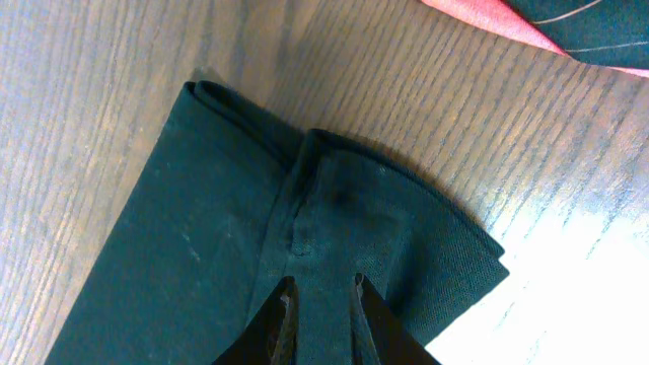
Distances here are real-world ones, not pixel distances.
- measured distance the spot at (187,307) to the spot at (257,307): 0.045 meters
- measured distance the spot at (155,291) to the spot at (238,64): 0.139 meters
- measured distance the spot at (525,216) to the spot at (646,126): 0.052 meters
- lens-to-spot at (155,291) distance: 0.194 meters
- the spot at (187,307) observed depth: 0.188 meters
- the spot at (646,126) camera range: 0.121 meters
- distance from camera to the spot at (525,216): 0.135 meters
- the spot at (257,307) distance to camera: 0.175 meters
